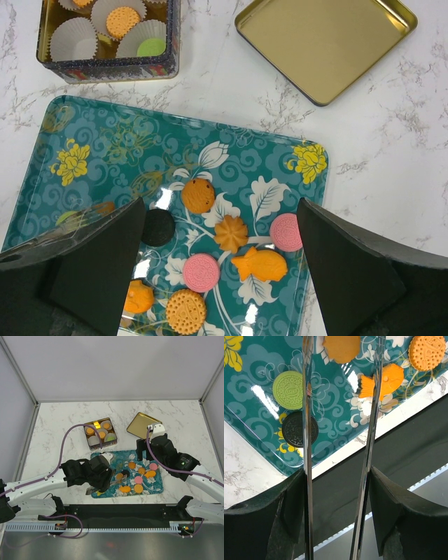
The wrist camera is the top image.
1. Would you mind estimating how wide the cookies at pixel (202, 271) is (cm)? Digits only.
4
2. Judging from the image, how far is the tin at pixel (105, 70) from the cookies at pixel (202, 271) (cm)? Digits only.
28
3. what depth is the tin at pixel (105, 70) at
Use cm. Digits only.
35
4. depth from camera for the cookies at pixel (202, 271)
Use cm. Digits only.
32
